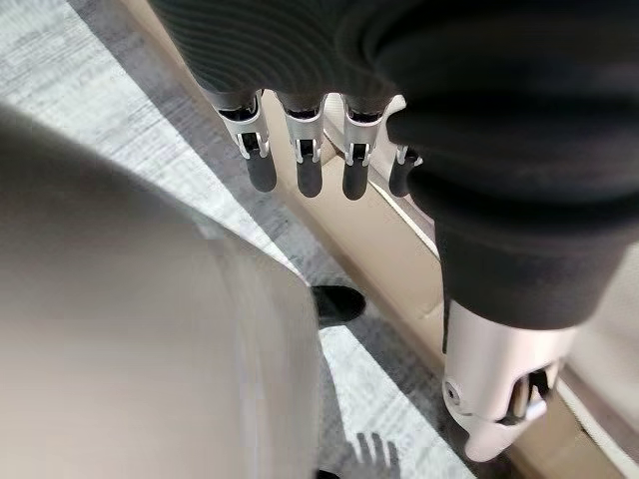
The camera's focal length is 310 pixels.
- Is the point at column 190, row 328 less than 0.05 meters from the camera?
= No.
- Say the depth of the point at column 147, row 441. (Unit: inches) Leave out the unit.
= 2.5
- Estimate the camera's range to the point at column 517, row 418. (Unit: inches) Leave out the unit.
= 2.9
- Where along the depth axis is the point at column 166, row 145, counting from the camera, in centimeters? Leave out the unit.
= 62.9
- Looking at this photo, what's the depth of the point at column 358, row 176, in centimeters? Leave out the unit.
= 17.4
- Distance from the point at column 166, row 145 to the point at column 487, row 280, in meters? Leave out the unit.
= 0.703
